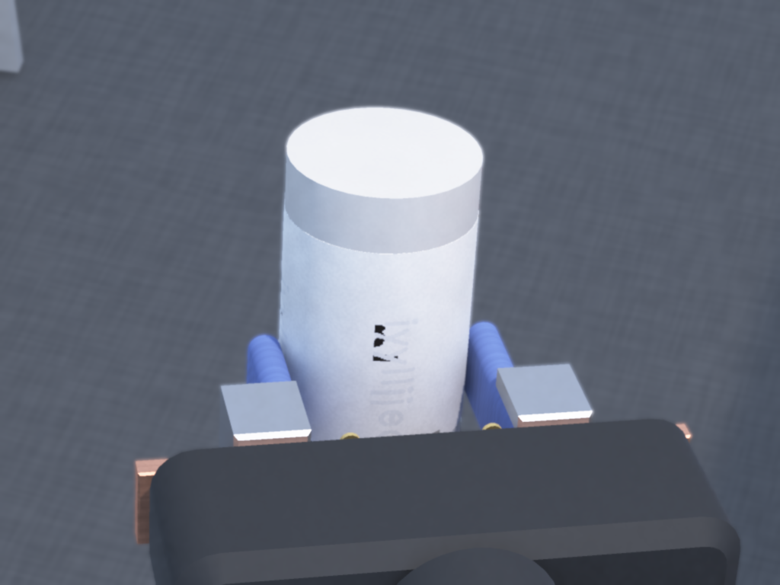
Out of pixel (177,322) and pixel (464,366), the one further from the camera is pixel (177,322).
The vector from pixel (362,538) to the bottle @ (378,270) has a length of 3.2 inches.
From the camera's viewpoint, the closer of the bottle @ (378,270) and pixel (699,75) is the bottle @ (378,270).
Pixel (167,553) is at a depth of 22.3 inches.
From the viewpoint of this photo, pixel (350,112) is 25.5 inches away.
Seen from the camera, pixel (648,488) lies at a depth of 23.1 inches.
